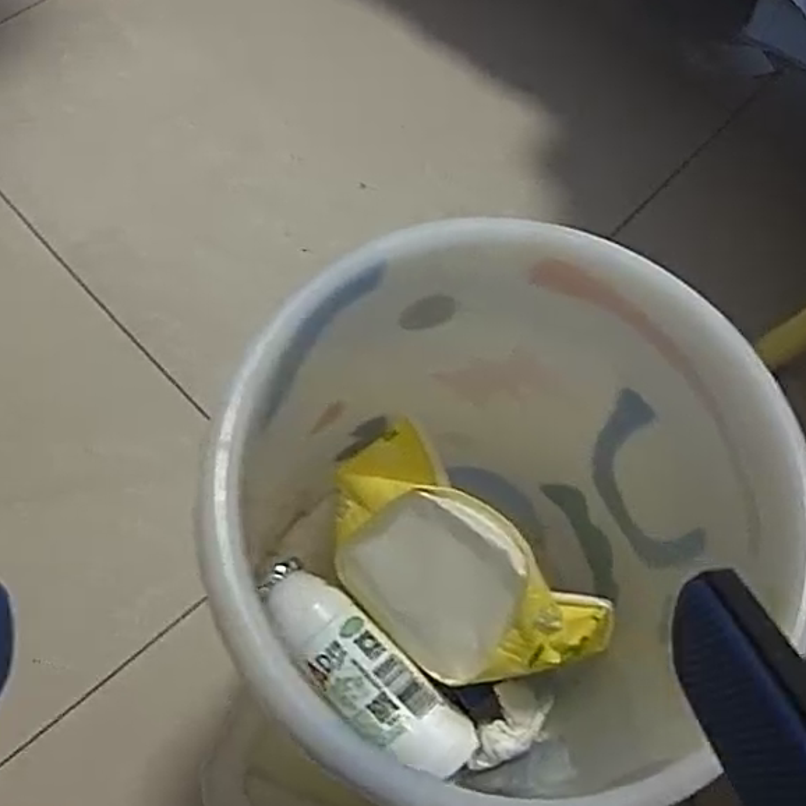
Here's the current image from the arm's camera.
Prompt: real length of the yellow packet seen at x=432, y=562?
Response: That's around 11.4 cm.

